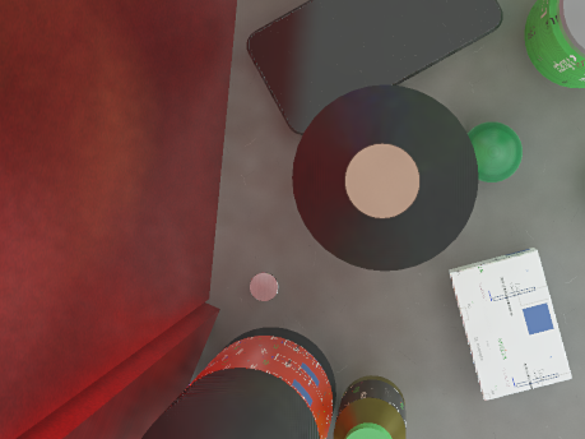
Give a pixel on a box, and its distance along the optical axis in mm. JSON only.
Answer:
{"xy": [510, 323], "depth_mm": 748}

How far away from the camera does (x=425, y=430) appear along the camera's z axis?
781 mm

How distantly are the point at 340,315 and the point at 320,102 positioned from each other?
144mm

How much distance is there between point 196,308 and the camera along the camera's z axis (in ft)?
2.482

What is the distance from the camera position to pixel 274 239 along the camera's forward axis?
0.784 m

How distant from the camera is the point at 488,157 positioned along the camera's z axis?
28.69 inches

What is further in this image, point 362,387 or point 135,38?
point 362,387

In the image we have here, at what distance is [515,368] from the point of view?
2.457 feet

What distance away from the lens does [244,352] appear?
26.85 inches

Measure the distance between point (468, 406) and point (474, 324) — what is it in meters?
0.063

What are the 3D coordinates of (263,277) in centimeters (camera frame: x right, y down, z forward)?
(-2.0, 3.9, 78.4)

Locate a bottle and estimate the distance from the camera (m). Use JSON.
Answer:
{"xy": [385, 178], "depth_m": 0.465}

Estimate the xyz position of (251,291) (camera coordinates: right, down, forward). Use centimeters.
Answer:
(-2.8, 4.9, 78.5)

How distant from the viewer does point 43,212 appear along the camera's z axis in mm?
399

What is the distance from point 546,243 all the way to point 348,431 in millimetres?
196

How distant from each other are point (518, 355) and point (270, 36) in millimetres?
266

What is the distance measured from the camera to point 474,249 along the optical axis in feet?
2.531
